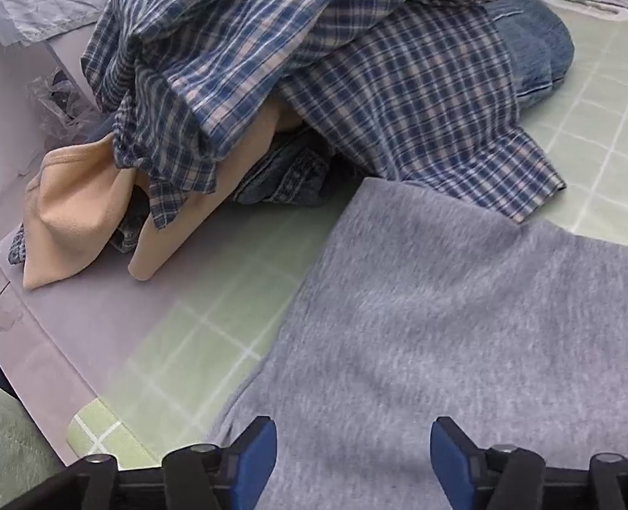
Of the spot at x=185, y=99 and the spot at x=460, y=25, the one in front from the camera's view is the spot at x=185, y=99.
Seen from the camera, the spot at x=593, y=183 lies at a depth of 26.1 centimetres.
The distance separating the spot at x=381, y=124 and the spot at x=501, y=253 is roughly 9.3 centimetres.
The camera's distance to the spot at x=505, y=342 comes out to 21.6 centimetres.
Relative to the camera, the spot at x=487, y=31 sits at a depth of 24.9 centimetres.
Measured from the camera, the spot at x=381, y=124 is 24.9 centimetres away.
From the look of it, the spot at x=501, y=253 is 23.6 centimetres from the camera.
